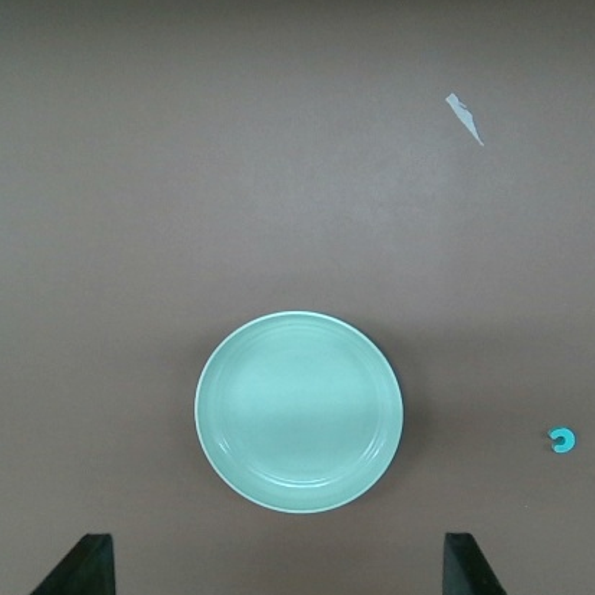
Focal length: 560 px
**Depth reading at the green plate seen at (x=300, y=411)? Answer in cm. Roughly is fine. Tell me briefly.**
That's 55cm.

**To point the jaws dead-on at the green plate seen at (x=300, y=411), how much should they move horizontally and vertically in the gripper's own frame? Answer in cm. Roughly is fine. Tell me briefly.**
It's 1cm left and 5cm down in the gripper's frame.

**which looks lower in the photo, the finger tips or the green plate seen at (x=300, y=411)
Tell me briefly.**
In the photo, the finger tips appear lower than the green plate seen at (x=300, y=411).

